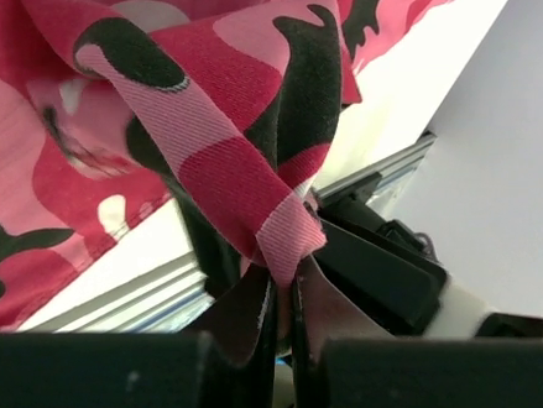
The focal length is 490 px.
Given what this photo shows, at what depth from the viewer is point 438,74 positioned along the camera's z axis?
608 millimetres

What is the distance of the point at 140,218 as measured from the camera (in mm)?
313

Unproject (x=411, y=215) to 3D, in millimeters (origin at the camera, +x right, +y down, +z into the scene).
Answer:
(268, 22, 921)

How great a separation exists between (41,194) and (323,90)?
0.159m

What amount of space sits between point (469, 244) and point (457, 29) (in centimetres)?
44.6

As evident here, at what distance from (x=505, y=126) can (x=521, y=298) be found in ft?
0.980

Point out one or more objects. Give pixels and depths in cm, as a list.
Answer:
- camouflage cloth [20, 129]: 19.8 cm

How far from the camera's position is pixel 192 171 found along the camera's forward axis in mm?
107

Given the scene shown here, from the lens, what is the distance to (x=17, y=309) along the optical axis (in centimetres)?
27.3

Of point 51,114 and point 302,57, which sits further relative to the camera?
point 51,114

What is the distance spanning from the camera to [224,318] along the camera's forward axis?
82 mm

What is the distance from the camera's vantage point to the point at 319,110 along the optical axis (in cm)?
13.5

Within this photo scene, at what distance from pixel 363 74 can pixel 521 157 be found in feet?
1.537

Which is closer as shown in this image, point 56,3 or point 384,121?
point 56,3

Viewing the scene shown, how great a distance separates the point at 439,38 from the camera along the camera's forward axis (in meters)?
0.519

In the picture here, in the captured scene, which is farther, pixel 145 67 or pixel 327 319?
pixel 145 67

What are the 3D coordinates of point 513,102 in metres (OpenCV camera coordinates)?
(0.383, -0.161, 0.742)

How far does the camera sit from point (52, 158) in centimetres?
22.2
